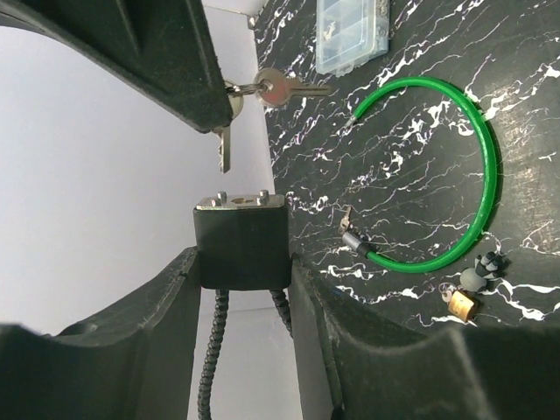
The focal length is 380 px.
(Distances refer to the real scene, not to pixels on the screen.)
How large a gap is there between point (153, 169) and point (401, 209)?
20.40 inches

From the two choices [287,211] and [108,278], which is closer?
[287,211]

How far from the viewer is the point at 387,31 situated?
57.2 cm

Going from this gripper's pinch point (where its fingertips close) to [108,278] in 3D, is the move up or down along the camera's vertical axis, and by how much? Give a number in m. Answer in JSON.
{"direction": "down", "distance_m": 0.115}

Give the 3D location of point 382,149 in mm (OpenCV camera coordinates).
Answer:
(155, -93, 591)

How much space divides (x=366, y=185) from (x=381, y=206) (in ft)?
0.166

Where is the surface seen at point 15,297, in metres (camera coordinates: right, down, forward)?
(-0.469, 0.156, 0.629)

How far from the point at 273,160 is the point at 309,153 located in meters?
0.160

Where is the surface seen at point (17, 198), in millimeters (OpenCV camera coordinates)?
(-492, -22, 667)

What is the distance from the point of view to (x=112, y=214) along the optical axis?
0.741 meters

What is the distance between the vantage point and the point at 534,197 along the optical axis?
1.325 ft

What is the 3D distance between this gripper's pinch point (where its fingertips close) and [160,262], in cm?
66.3

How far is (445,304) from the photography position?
1.631 feet

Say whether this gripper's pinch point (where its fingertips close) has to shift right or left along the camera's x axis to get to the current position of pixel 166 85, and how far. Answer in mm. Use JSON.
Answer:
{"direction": "left", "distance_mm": 23}

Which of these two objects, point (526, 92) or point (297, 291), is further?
point (526, 92)

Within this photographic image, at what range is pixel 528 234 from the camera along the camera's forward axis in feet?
1.344

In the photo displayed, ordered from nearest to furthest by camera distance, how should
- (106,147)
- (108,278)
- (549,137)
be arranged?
(549,137) → (108,278) → (106,147)

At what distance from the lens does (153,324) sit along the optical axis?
75 mm

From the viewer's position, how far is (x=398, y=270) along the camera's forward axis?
1.849ft

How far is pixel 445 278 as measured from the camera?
497 millimetres

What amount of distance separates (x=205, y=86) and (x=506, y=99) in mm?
414

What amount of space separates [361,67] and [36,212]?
640mm

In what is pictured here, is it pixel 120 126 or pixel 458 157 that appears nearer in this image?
pixel 458 157

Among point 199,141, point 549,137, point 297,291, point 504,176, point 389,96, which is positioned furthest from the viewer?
point 199,141

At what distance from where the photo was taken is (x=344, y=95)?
0.673m

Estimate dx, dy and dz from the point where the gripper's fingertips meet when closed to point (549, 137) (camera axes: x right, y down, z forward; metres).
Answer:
(0.279, -0.090, 0.243)

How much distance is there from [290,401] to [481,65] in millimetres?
720
